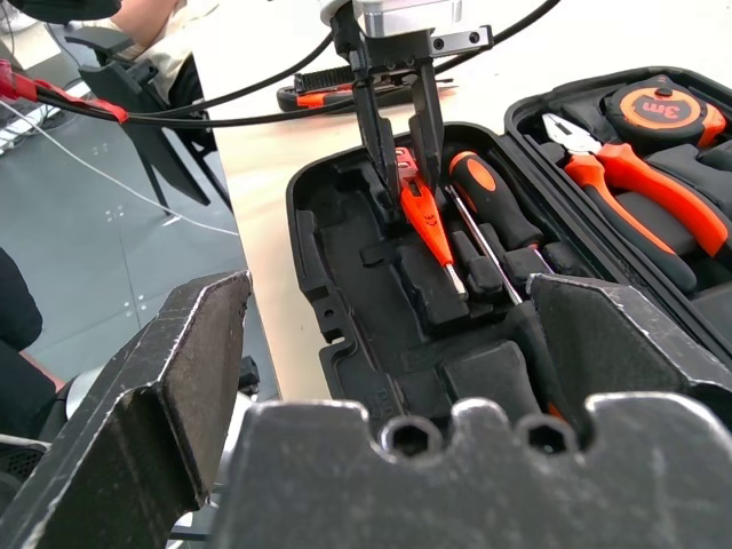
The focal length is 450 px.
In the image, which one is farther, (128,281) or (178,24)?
(128,281)

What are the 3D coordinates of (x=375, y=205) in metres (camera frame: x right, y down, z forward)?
(0.009, -0.040, 0.273)

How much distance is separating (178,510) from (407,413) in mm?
132

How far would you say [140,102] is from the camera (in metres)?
0.895

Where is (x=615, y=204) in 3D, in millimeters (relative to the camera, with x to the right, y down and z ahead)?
(135, -36, 240)

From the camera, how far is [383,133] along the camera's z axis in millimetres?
249

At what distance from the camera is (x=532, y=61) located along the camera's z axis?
0.391m

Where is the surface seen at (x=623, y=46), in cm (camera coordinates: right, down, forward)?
(22.5, -19.4, 38.7)

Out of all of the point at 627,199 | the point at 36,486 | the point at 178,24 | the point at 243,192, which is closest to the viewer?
the point at 36,486

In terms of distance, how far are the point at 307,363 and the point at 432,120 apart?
14.6 centimetres

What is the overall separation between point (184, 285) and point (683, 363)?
78 millimetres

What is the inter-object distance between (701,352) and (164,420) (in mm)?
74

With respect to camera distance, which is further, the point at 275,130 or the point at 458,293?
the point at 275,130

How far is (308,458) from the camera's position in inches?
1.81

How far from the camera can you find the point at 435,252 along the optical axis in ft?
0.763

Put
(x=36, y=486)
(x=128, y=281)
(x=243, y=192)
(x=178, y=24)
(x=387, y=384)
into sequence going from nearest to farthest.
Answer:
(x=36, y=486) → (x=387, y=384) → (x=243, y=192) → (x=178, y=24) → (x=128, y=281)

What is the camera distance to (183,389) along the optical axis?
6.3 centimetres

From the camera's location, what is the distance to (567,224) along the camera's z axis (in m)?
0.232

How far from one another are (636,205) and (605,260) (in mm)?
55

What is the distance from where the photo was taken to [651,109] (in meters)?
0.283

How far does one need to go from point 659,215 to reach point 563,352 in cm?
19.7

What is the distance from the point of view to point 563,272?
0.733ft

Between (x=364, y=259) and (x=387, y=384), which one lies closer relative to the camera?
(x=387, y=384)
